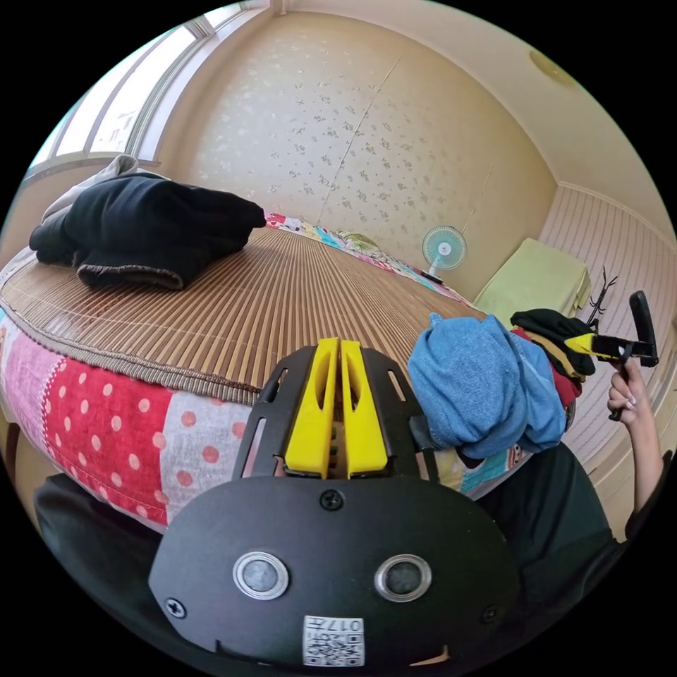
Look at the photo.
[INFO] estimated depth of the spot at pixel <162, 378>: 9 cm
[INFO] estimated depth of the spot at pixel <450, 355>: 15 cm
[INFO] estimated depth of the spot at pixel <333, 181>: 119 cm
[INFO] estimated depth of the spot at pixel <472, 484>: 15 cm
